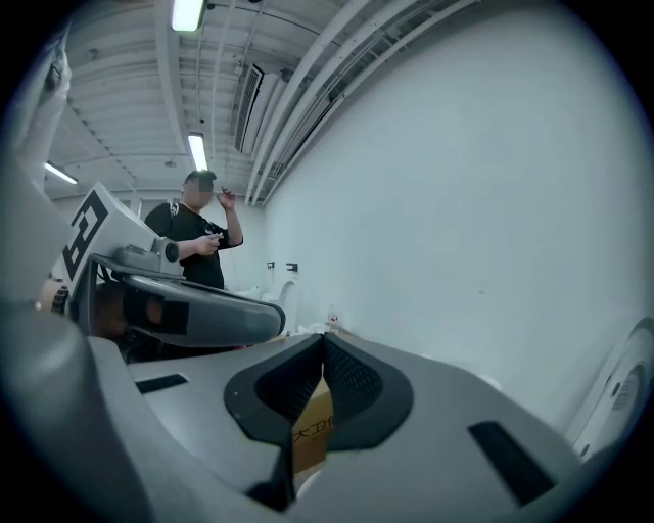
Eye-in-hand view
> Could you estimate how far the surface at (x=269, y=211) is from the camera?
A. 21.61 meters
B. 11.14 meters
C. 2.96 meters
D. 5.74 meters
C
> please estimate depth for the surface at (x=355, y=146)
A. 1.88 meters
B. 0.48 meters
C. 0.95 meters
C
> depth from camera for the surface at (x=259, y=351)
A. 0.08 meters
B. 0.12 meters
A
